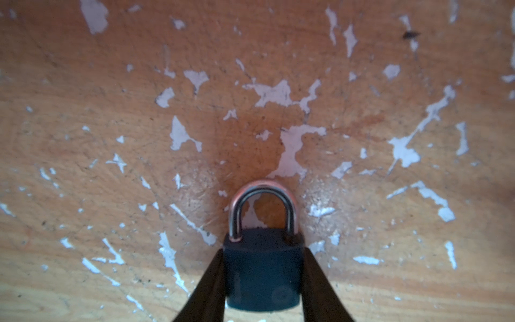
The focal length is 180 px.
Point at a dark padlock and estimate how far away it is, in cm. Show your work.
Pixel: (263, 255)
Opposite edges: (223, 245), (304, 245)
Span in pixels = 304 - 223 = 81 px
Physical span ≈ 3.6 cm
Depth = focal length * physical span / span in pixels = 180 * 3.6 / 81 = 8.0 cm
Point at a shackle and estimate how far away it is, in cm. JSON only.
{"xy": [261, 186], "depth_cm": 8.2}
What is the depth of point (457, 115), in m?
0.08
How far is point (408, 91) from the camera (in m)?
0.08
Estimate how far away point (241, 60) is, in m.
0.07
